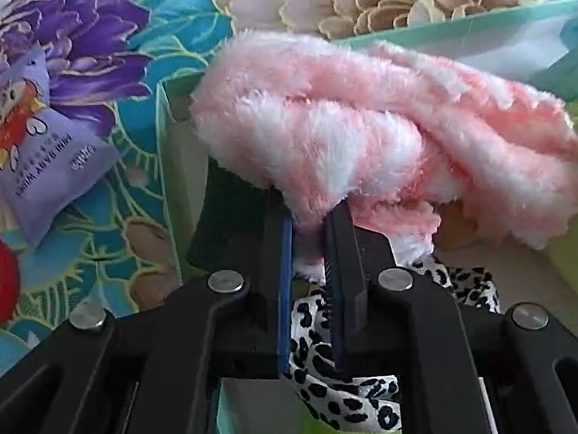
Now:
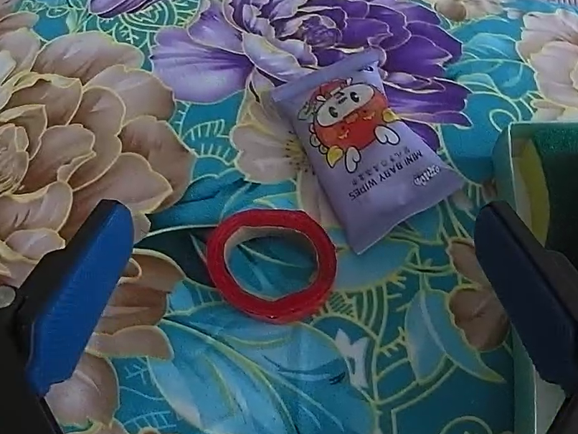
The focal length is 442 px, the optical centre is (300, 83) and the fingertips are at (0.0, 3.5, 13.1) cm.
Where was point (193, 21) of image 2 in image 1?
out of view
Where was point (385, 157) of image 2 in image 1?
[37, 148]
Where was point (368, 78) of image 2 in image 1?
[26, 73]
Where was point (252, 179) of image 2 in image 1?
out of view
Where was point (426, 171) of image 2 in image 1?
[79, 153]
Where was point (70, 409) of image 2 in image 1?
out of view
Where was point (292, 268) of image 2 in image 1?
out of view
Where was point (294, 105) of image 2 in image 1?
out of view
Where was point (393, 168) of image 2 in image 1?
[46, 157]
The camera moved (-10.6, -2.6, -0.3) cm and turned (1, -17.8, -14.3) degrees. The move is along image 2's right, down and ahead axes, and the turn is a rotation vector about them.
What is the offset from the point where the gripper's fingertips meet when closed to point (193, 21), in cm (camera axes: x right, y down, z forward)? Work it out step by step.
In image 1: out of view, so can't triangulate
Estimated depth ≈ 30.9 cm
Right of the camera ≈ -7.7 cm
Down from the camera ≈ -4.4 cm
Offset = (right, down, depth) - fingertips = (-7.7, -4.4, 30.9) - (0.0, 3.5, 13.1) = (-7.7, -7.9, 17.8) cm
Is that point where the fingertips would close? no
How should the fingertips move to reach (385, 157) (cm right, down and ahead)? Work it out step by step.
In image 1: (37, 148)
Lens distortion: too large to triangulate
Estimated depth ≈ 20.6 cm
Right of the camera = (x - centre x) · depth / focal length = (385 - 300) · 20.6 / 442 = 4.0 cm
Down from the camera = (y - centre y) · depth / focal length = (157 - 83) · 20.6 / 442 = 3.4 cm
Offset = (right, down, depth) - fingertips = (4.0, 3.4, 20.6) - (0.0, 3.5, 13.1) = (4.0, -0.1, 7.5) cm
Is that point where the fingertips would close? no
